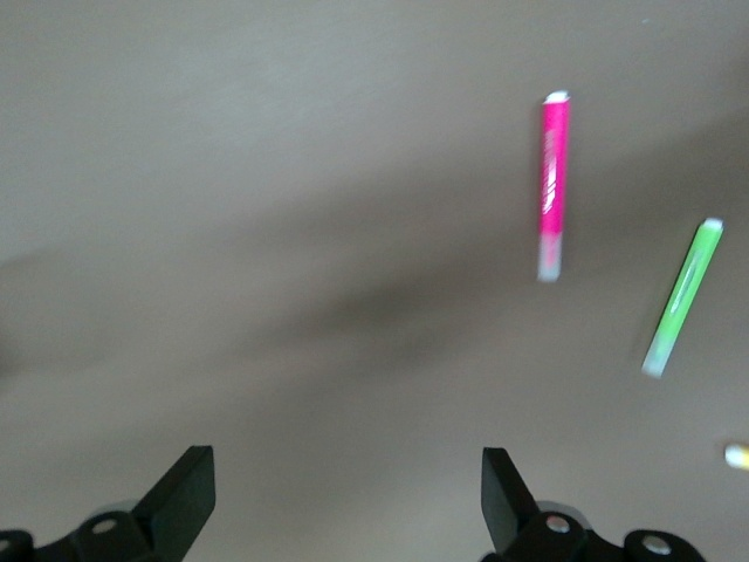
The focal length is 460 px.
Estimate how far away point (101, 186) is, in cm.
29.7
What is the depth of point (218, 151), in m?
0.297
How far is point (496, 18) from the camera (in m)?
0.285
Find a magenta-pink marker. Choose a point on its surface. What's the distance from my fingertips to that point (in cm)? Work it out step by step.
Where the fingertips would meet: pixel (349, 457), depth ~ 16.4 cm
Magenta-pink marker: pixel (557, 102), depth ~ 30.4 cm
Ahead = object depth - fingertip depth = 30.4 - 16.4 = 14.0 cm
Right of the fingertips ~ 13.1 cm
Down from the fingertips ~ -18.6 cm
Distance = sqrt(ahead**2 + right**2 + down**2) = sqrt(14.0**2 + 13.1**2 + (-18.6)**2) = 26.7 cm
